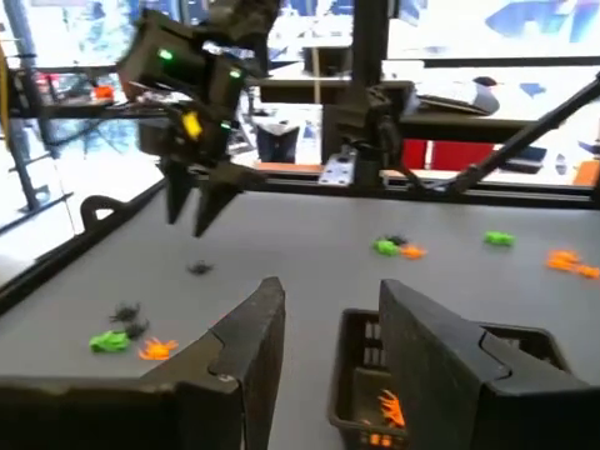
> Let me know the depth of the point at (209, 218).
461 mm.
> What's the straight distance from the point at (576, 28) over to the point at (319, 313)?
3521 mm.
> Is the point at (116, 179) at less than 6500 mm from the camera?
Yes.
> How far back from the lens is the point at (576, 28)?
2951 mm.
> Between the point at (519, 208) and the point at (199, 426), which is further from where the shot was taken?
The point at (519, 208).
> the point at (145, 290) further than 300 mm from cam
Yes.
